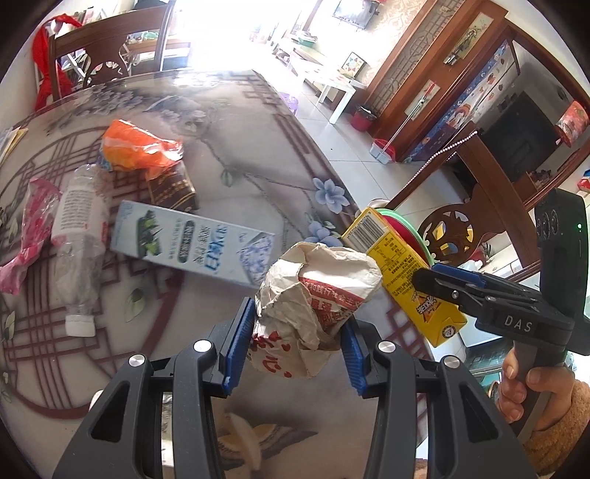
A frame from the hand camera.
d(the dark brown packet at (172,190), the blue-and-white box at (192,243)) - 0.075 m
d(the crumpled paper bag at (313,302), the orange bag at (138,147)) - 0.232 m
d(the point at (253,416), the point at (315,59)) - 3.189 m
d(the point at (363,62), the point at (181,305)) - 2.978 m
d(the point at (157,306), the point at (286,427)) - 0.169 m
closest between the crumpled paper bag at (313,302) and the orange bag at (138,147) - The crumpled paper bag
the dark brown packet at (172,190)/the blue-and-white box at (192,243) farther from lens - The dark brown packet
depth of the point at (286,427) - 0.167 m
